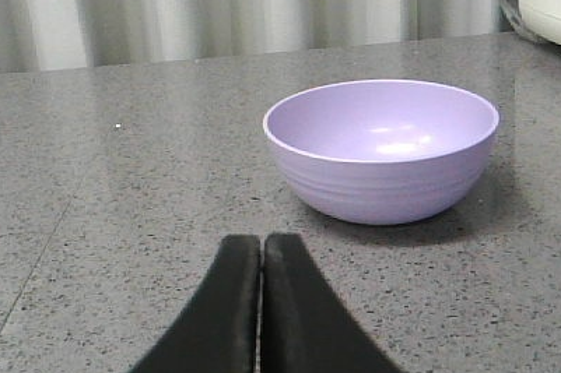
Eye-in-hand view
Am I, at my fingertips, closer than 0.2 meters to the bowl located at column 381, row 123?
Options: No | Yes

No

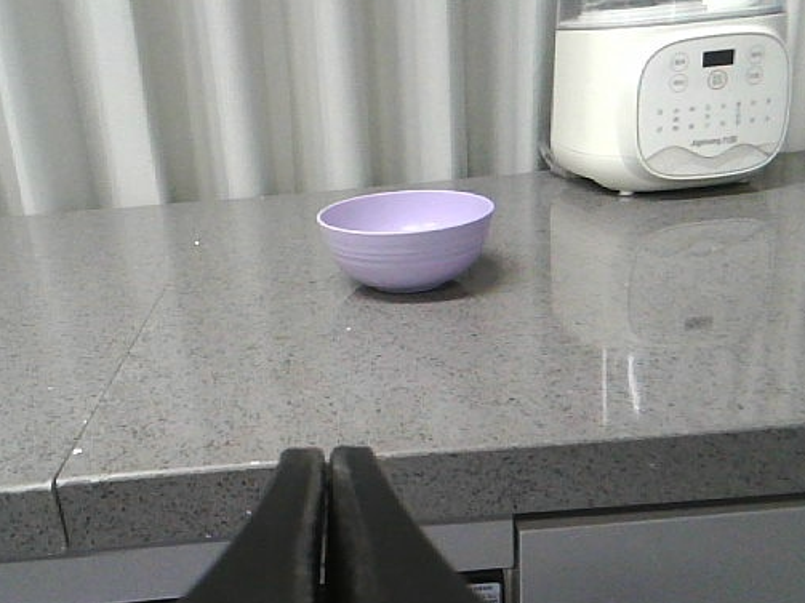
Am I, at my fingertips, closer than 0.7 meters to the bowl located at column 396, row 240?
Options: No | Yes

Yes

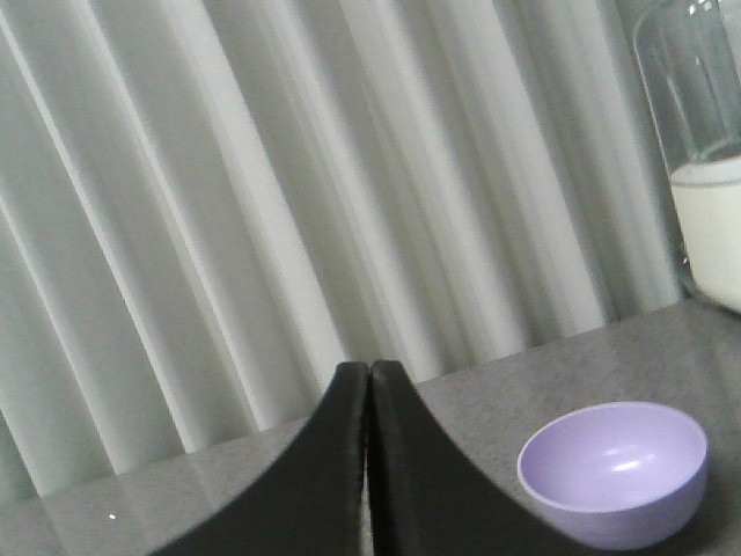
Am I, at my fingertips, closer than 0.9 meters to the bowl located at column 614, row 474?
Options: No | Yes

Yes

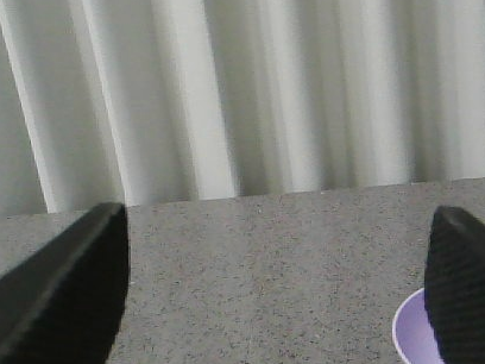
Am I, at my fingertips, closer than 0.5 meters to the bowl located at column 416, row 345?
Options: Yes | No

Yes

